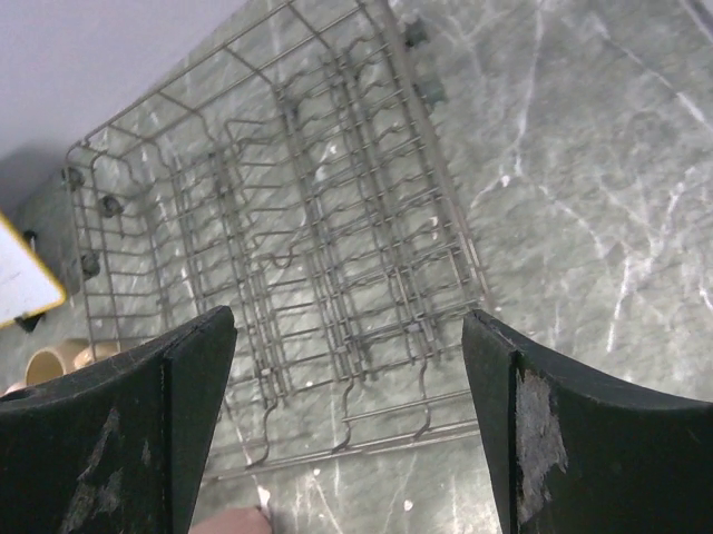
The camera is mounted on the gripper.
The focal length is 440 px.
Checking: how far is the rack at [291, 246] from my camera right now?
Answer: around 20.1 inches
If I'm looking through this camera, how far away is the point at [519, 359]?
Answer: around 3.9 inches
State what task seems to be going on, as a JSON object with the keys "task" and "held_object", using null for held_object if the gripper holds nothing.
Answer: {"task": "reaching toward an empty wire dish rack", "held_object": null}
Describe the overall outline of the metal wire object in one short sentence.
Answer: It has a roughly rectangular outline.
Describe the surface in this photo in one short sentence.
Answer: It is a grey, speckled, stone-like countertop with pale veins.
